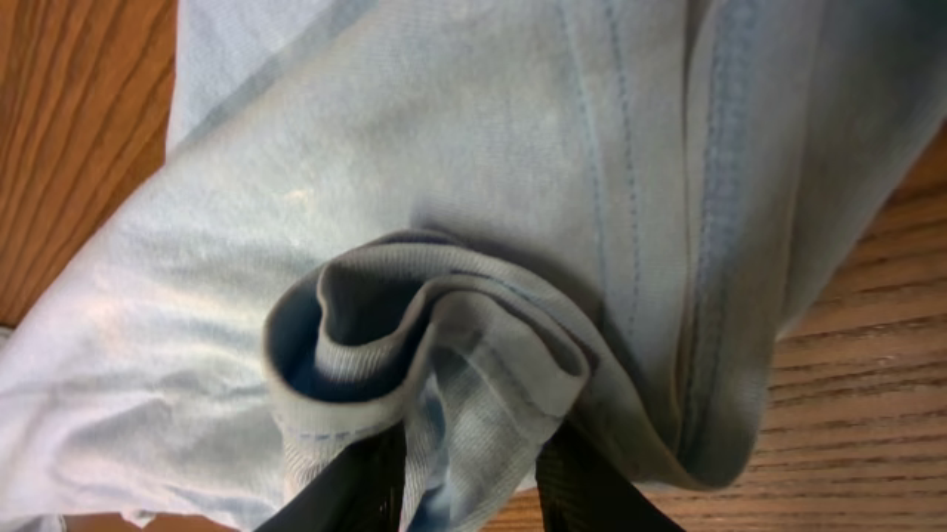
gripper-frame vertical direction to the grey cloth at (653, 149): Up.
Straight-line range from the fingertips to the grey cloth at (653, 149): 2.5 inches.
